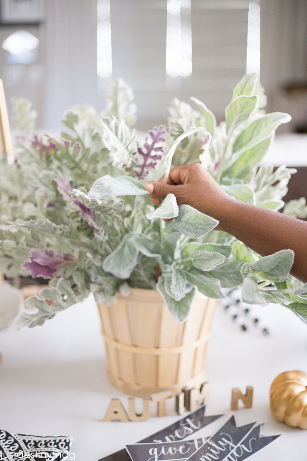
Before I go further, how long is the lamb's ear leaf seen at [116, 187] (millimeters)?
78 mm or so.

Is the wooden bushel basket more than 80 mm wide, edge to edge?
Yes

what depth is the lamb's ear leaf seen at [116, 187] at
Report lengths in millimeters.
About 927 mm from the camera.

